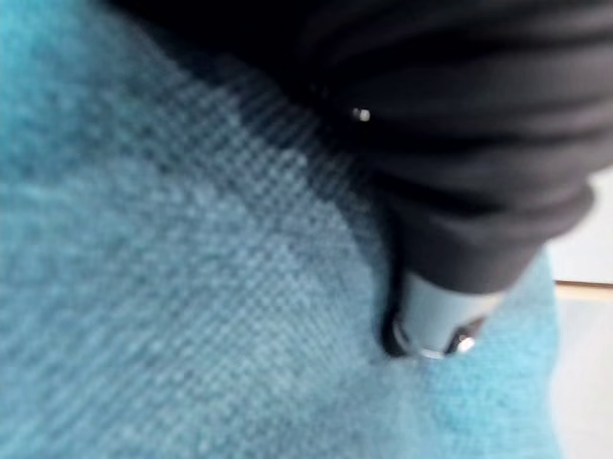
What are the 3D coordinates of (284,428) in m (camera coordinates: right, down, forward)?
(-0.008, 0.053, 0.081)

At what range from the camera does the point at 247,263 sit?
0.068m

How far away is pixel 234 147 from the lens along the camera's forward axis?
0.059m

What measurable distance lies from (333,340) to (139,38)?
3.21 inches

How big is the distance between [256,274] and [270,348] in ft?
0.067

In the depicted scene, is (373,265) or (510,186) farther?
(373,265)

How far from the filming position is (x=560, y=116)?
44 mm

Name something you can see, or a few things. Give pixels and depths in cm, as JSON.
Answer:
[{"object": "blue weave", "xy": [173, 305], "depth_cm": 5.9}]

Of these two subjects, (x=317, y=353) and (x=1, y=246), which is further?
(x=317, y=353)

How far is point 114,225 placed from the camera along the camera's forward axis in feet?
0.177

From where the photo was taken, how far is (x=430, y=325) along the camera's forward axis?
0.085 m

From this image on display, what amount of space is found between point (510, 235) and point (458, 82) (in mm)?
35

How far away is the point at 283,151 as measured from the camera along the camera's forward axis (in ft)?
0.206

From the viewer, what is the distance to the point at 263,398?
7.5cm

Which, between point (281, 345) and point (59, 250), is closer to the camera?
point (59, 250)

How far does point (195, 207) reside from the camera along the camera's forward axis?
0.206 ft

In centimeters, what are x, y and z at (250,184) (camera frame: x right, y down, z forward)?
(-1.4, -1.2, 6.5)
